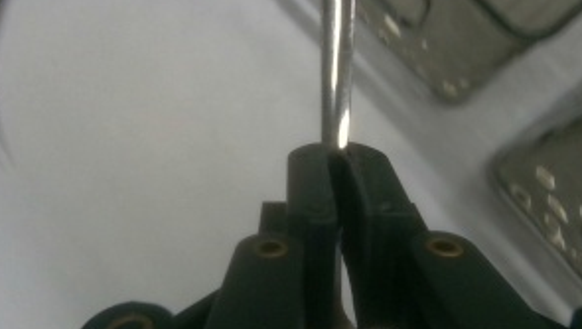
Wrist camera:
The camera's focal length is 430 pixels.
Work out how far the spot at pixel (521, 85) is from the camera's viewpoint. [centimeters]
Estimated at 19 cm.

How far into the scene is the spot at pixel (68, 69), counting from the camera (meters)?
0.21 m or so.

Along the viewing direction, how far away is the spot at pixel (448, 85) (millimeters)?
Its depth is about 176 mm.

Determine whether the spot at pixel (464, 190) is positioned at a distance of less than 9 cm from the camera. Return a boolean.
false

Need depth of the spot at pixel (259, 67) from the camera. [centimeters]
I'd estimate 20 cm.

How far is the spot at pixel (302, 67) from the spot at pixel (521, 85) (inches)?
4 in

